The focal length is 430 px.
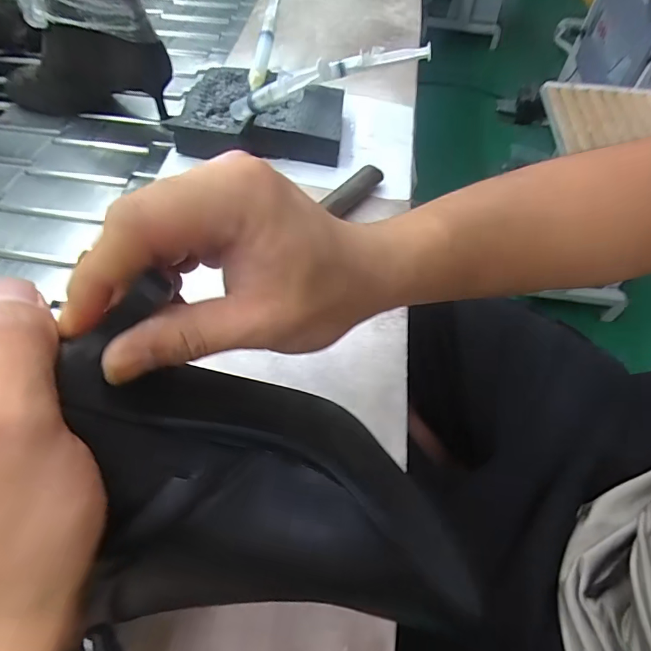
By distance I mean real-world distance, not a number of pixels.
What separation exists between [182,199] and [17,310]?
0.212 feet

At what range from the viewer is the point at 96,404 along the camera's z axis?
15.3 centimetres

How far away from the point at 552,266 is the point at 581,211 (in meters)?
0.035

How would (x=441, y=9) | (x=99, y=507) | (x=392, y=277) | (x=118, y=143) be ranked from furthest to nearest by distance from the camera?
(x=441, y=9), (x=118, y=143), (x=392, y=277), (x=99, y=507)

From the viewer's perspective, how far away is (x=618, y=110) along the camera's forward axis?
107.7cm

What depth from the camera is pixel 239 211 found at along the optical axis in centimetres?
15.4

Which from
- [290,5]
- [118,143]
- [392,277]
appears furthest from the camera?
[290,5]

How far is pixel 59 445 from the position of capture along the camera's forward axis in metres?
0.128

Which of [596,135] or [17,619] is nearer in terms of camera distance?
[17,619]

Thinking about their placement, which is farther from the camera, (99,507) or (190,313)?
(190,313)

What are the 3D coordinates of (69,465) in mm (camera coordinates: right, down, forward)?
(-77, 42, 129)

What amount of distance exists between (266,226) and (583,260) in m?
0.214

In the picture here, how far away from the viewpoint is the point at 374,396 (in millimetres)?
299

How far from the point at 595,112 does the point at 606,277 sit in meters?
1.032

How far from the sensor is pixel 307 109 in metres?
0.434

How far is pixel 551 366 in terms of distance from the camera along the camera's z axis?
46.7cm

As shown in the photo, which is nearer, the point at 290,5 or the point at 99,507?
the point at 99,507

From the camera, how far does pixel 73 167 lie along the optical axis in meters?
0.520

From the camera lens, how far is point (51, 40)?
19.80 inches

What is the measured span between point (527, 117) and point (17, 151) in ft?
6.080

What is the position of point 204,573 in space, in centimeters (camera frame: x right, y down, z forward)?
(-5.2, 10.6, 18.2)

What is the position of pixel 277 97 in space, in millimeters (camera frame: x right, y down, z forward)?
(-42, -199, 373)

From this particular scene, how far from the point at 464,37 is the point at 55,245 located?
2452 mm
